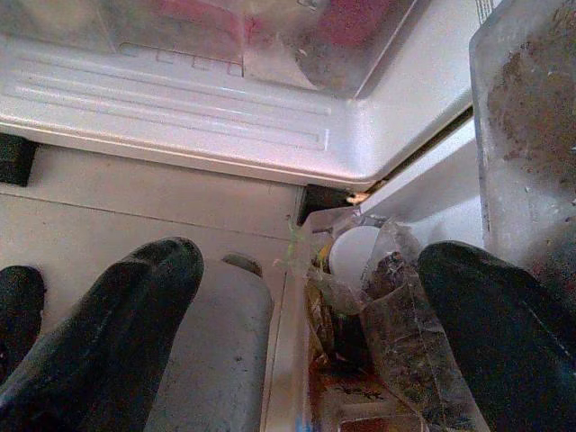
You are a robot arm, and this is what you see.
Query: Which is the closer of the two, the surface at (x=149, y=132) or the surface at (x=372, y=211)?
Result: The surface at (x=372, y=211)
Query: Depth-wise, the surface at (x=168, y=335) or the surface at (x=346, y=166): which comes first?
Result: The surface at (x=168, y=335)
Query: What's the distance to the surface at (x=78, y=229) from the camera position?
Result: About 54.9 cm
Query: What's the range from the camera to the surface at (x=103, y=194)?
Result: About 55.7 cm
Query: What's the as-the-crow-flies distance from the surface at (x=149, y=132) to the surface at (x=103, y=194)?
Result: About 16.1 cm
Query: what depth is the surface at (x=119, y=172) at
Result: About 55.9 cm
